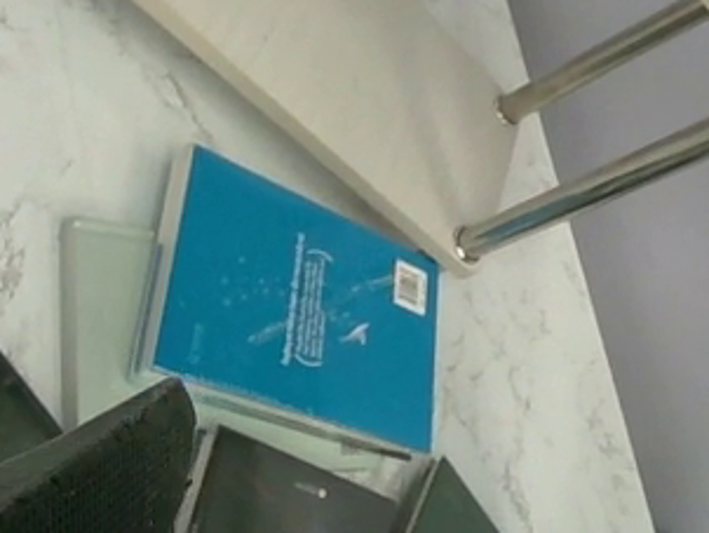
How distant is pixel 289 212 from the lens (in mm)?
621

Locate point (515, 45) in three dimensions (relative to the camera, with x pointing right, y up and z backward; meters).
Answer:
(0.172, 0.235, -0.971)

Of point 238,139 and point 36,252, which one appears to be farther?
point 238,139

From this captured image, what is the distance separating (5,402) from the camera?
479 millimetres

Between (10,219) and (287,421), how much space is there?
201 mm

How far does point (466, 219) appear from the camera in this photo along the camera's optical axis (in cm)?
71.3

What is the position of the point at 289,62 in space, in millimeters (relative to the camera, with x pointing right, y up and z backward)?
(-42, 139, -639)

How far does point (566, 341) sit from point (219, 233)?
0.416m

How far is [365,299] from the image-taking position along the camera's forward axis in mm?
642

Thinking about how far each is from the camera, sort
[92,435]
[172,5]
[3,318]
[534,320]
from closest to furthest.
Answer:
[92,435], [3,318], [172,5], [534,320]

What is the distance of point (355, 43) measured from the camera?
692mm

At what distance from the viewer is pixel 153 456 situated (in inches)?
5.36

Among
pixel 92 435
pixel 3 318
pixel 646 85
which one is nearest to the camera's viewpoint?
pixel 92 435

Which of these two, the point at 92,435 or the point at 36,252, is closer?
the point at 92,435

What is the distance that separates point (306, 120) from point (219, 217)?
0.322 feet

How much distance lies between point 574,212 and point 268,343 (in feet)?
0.747

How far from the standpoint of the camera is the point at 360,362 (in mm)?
621

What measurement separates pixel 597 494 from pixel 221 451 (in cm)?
42.3

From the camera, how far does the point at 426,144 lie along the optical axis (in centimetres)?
71.0

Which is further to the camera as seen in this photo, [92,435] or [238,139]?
[238,139]

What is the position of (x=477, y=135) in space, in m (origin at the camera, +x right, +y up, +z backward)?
(0.103, 0.109, -0.761)

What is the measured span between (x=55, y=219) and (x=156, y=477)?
456 millimetres

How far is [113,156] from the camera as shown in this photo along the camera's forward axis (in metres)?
0.604
